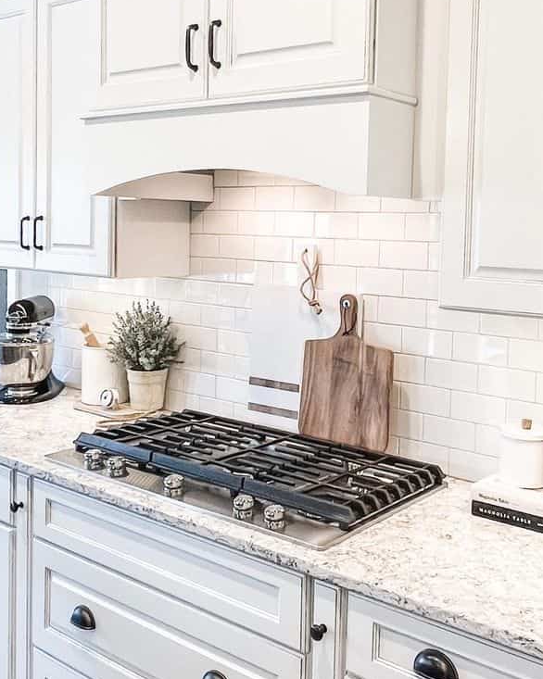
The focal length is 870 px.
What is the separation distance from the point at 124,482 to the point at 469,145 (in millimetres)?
1143

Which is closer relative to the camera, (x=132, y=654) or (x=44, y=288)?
(x=132, y=654)

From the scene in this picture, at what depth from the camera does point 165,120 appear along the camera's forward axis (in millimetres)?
2234

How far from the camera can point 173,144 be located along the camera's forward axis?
2215 mm

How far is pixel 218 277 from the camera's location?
2.74m

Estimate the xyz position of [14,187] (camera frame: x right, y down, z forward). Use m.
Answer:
(-0.86, -0.51, 2.96)

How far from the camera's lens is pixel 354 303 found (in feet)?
7.73

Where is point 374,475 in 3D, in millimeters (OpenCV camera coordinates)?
(251, 328, 2101)

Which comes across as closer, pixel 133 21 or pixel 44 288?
pixel 133 21

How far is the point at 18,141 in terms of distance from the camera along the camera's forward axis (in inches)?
115

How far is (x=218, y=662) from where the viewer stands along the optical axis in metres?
1.92

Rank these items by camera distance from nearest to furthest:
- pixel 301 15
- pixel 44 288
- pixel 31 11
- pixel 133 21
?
pixel 301 15 < pixel 133 21 < pixel 31 11 < pixel 44 288

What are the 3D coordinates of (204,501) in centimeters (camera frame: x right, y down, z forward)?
(-15, 37, 201)

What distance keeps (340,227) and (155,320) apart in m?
0.77

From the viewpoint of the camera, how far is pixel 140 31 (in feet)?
7.40

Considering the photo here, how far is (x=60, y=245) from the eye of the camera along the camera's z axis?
2829 millimetres

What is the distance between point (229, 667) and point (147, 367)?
1141 mm

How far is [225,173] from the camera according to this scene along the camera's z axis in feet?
8.83

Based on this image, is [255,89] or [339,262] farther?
[339,262]

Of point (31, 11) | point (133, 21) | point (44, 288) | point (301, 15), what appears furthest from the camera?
point (44, 288)

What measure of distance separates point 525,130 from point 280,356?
1.05 m

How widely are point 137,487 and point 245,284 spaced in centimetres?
79

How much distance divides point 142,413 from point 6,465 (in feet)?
1.62
